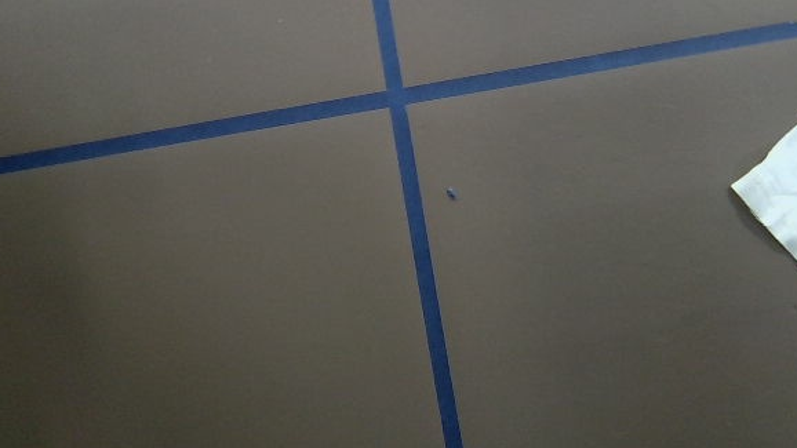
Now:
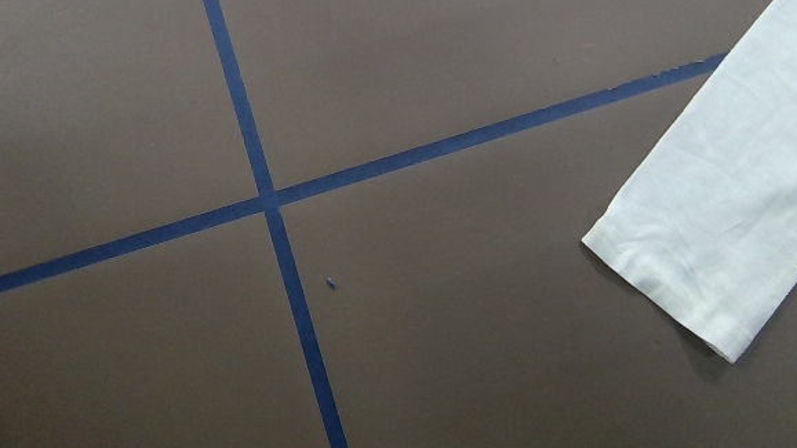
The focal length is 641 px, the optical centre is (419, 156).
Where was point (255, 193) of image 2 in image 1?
[383, 87]
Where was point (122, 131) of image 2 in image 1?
[248, 1]
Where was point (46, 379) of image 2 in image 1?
[151, 248]
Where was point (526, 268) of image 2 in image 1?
[664, 207]
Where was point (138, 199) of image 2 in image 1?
[260, 76]
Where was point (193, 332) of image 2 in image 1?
[304, 223]
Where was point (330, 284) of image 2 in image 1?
[450, 194]
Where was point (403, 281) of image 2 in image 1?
[529, 203]
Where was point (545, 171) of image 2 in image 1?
[702, 105]
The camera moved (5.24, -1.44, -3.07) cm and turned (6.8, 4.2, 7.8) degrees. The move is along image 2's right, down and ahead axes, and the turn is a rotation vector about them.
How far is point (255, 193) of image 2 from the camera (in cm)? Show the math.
Same point in image 1: (383, 87)
Lens distortion: small
Corrected for the turn = (383, 87) rotated by (-6.8, -4.2, -7.8) degrees = (332, 172)
Parallax in x = 332 - 255 = 77 px
Pixels from centre = 332 - 419 = -87 px
Depth = (focal length * move right - pixels from centre * move ahead) / parallax = (641 * 5.24 - (-87) * (-3.07)) / 77 = (3358.84 - 267.09) / 77 = 3091.75 / 77 = 40.2 cm
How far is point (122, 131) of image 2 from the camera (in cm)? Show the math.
Same point in image 1: (248, 1)
Lens distortion: small
Corrected for the turn = (248, 1) rotated by (-6.8, -4.2, -7.8) degrees = (186, 104)
Parallax in x = 186 - 122 = 64 px
Pixels from centre = 186 - 419 = -233 px
Depth = (focal length * move right - pixels from centre * move ahead) / parallax = (641 * 5.24 - (-233) * (-3.07)) / 64 = (3358.84 - 715.31) / 64 = 2643.53 / 64 = 41.3 cm
